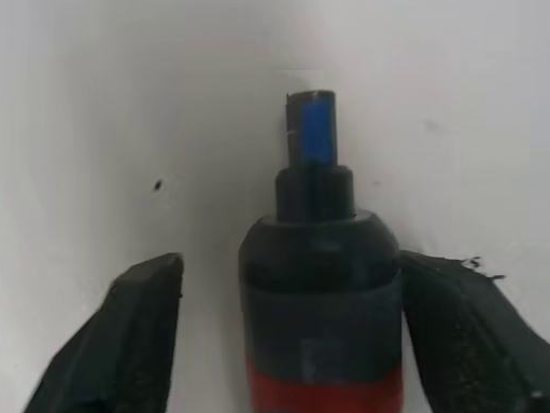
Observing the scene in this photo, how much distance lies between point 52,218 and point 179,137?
4.0cm

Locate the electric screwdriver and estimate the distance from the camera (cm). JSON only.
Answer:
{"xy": [321, 322], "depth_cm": 7.9}

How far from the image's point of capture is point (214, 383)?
0.100 m

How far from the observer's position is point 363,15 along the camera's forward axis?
0.314 feet

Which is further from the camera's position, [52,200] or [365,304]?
[52,200]

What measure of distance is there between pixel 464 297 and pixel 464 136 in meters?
0.039

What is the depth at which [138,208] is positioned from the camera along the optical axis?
10.4cm

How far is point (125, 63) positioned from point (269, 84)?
0.114 ft

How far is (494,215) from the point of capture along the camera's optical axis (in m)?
0.097

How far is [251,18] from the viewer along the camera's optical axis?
9.8cm

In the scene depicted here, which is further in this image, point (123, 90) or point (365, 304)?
point (123, 90)

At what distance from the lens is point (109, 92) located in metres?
0.102

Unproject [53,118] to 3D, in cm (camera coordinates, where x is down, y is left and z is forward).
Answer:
(-2.2, 5.5, 10.4)

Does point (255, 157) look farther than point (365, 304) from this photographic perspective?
Yes

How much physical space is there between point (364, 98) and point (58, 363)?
79 mm

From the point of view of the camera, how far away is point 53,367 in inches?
2.45

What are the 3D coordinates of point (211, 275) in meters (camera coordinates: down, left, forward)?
(0.017, 0.016, 0.102)

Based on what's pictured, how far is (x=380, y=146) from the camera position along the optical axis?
98 mm
